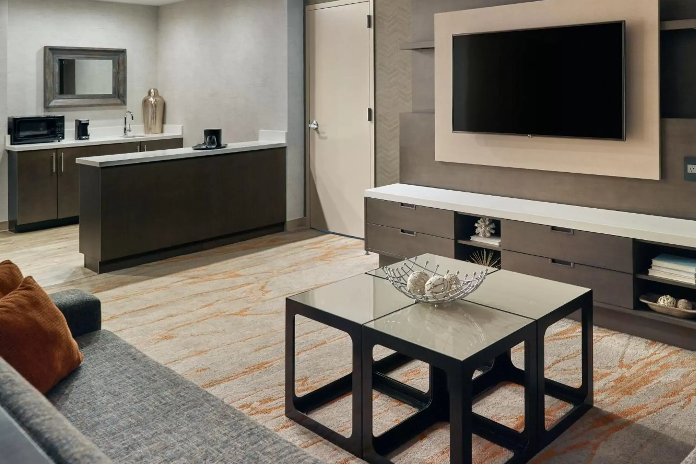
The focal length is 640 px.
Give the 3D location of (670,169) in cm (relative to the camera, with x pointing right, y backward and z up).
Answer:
(174, -342, 34)

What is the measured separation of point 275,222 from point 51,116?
248 centimetres

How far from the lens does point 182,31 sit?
22.6 feet

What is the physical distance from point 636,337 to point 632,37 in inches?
63.2

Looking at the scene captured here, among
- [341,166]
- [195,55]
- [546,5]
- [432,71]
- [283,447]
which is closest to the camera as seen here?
[283,447]

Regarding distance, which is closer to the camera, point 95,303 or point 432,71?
point 95,303

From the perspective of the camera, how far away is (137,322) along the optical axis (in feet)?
12.0

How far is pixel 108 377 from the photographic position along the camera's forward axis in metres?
1.99

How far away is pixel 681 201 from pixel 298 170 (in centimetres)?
342

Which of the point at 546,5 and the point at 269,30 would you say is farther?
the point at 269,30

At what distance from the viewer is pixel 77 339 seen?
7.57 ft

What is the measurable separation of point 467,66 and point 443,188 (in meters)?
0.87

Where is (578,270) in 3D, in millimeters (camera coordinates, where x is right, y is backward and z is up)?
(1245, -3438, -207)

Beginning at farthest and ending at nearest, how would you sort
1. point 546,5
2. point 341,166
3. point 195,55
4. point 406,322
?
1. point 195,55
2. point 341,166
3. point 546,5
4. point 406,322

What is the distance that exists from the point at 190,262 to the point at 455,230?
210cm

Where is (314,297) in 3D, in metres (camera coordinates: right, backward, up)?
(-0.13, -2.51, -0.25)

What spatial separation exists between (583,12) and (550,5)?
224 mm

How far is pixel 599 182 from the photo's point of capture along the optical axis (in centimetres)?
377

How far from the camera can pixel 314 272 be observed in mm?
4625

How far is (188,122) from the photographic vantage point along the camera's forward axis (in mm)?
6990

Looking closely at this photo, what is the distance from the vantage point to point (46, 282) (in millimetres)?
4481

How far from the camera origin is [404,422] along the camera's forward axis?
92.9 inches

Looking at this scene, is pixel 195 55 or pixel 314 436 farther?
pixel 195 55
